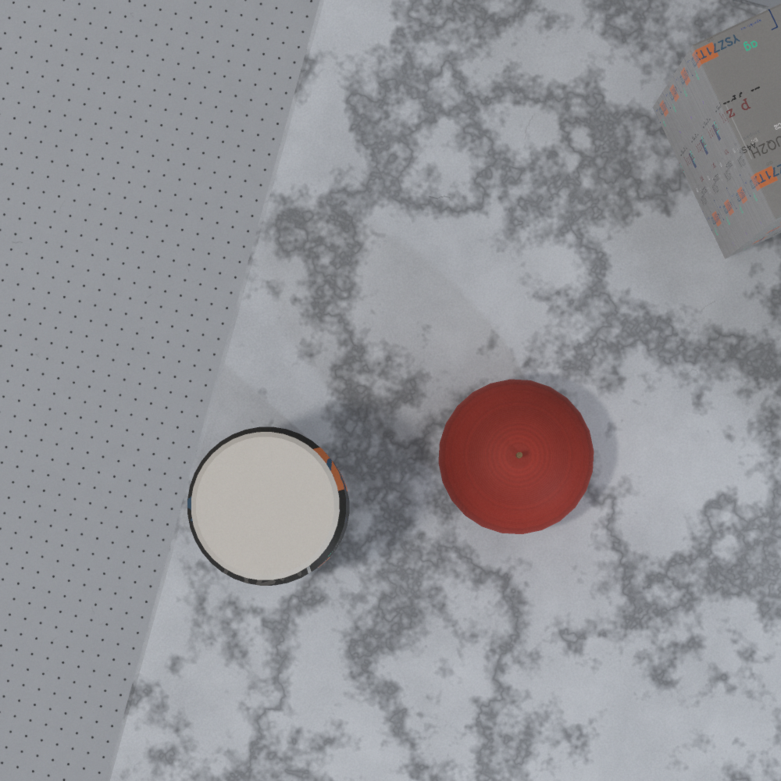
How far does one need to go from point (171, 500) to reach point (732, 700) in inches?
29.57

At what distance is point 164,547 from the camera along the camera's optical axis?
7.189ft

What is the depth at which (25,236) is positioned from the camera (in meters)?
2.199

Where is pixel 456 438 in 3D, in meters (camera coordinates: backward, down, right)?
(-1.457, 0.021, 0.028)

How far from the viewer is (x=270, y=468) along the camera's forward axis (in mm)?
1362

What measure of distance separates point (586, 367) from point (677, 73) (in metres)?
0.171

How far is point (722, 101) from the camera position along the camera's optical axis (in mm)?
1314

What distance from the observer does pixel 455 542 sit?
1.506 metres

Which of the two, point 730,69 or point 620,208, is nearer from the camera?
point 730,69

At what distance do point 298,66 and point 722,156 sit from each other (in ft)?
2.822

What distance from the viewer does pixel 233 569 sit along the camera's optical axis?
1.361 metres

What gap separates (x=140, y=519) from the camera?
2192 mm

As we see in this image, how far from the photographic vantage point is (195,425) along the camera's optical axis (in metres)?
2.194

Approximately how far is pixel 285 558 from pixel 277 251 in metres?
0.199

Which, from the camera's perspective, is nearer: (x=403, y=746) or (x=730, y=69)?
(x=730, y=69)

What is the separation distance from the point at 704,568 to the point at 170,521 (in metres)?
0.741

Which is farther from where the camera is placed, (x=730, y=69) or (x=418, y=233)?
(x=418, y=233)

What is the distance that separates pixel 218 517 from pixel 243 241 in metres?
0.851

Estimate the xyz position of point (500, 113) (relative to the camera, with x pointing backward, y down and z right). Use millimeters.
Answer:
(-1514, -123, 49)

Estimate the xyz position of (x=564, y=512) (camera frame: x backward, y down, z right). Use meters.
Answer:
(-1.465, 0.053, 0.075)

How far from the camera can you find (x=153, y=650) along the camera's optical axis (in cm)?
150.4
